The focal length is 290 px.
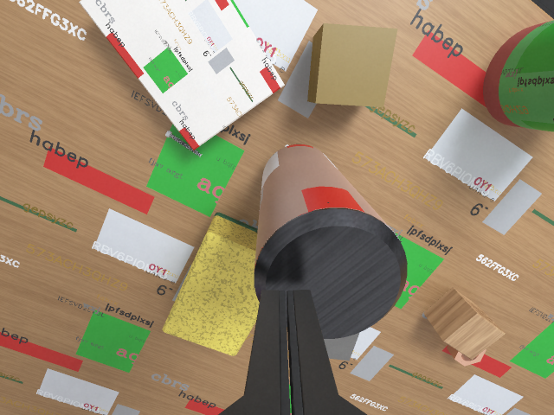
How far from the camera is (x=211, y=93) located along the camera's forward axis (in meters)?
0.18

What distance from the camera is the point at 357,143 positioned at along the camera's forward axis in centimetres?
21.4

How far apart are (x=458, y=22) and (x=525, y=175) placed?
0.12 metres

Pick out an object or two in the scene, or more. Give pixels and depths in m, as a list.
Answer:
- bolt (181, 142): 0.208 m
- box (190, 59): 0.169 m
- block (351, 65): 0.160 m
- can (325, 243): 0.092 m
- sponge (218, 289): 0.211 m

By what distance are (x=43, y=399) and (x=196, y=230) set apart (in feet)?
0.85

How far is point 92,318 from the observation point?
0.873 feet

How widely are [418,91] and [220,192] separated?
0.16m

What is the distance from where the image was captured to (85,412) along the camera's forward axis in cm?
31.0

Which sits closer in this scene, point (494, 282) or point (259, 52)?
point (259, 52)

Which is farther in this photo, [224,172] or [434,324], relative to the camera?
[434,324]

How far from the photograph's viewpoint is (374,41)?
0.16m

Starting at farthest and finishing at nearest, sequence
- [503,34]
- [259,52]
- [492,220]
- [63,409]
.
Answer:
[63,409]
[492,220]
[503,34]
[259,52]

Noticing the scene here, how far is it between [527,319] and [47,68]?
442 mm

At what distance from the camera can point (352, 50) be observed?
0.16m

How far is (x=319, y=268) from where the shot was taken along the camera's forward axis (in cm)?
9.5

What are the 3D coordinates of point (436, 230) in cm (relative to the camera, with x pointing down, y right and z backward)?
(1.9, 13.1, -24.1)

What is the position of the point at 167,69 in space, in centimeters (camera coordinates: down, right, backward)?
(-8.0, -6.4, -17.1)

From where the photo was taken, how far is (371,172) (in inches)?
8.75
